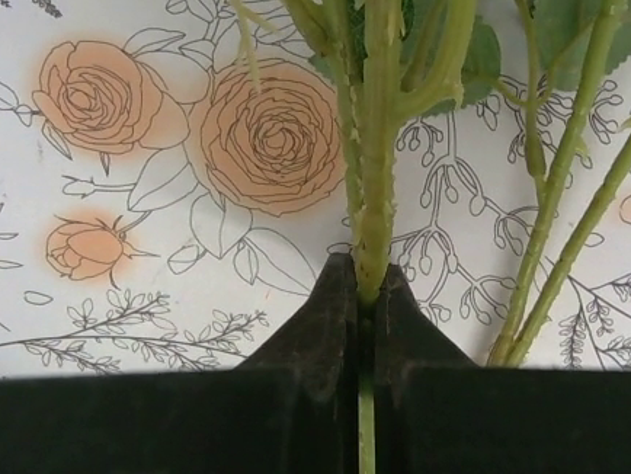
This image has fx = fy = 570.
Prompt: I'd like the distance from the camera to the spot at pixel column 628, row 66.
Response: About 12.9 centimeters

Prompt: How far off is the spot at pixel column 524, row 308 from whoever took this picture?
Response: About 15.8 centimeters

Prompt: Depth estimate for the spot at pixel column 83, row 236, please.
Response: About 14.9 centimeters

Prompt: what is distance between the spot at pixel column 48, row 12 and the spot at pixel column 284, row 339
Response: About 9.0 centimeters

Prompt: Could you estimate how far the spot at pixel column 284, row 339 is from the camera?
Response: About 9.3 centimeters

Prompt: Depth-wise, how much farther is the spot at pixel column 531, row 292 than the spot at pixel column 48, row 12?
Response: About 3.1 centimeters

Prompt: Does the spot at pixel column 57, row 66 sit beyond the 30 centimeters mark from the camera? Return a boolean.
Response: False

